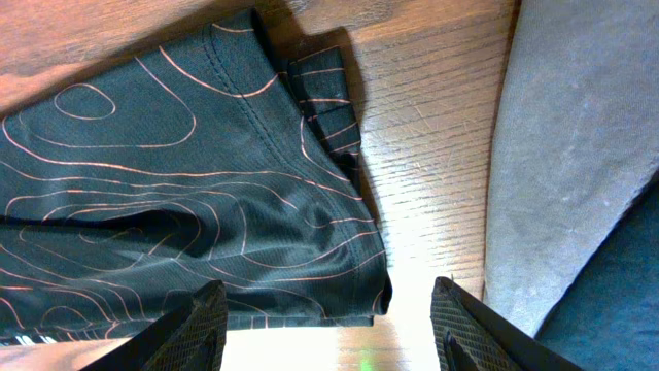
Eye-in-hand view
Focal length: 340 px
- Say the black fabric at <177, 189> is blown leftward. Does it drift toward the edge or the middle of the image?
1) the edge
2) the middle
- 1)
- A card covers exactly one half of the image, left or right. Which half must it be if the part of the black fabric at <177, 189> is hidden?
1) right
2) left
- 2)
